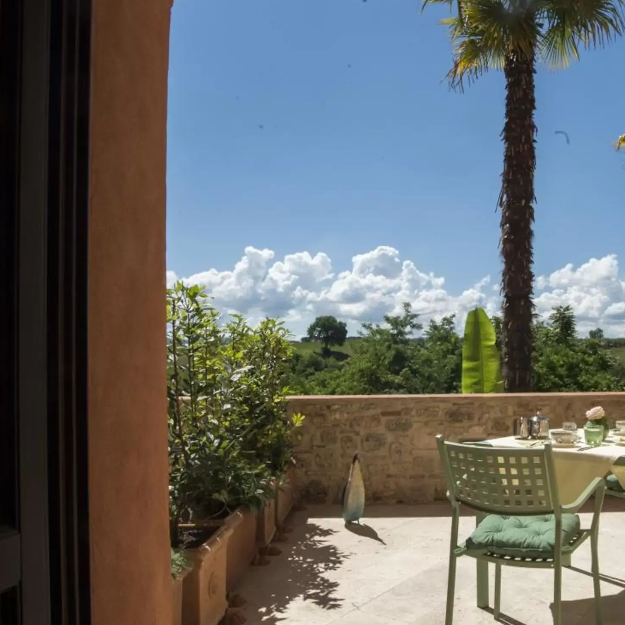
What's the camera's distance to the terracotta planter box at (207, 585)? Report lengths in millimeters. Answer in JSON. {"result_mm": 2995}
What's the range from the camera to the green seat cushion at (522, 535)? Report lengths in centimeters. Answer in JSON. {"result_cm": 275.7}
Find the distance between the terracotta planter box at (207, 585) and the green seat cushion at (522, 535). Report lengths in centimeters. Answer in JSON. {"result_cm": 119.6}
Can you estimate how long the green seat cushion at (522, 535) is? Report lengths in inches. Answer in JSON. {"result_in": 15.5}
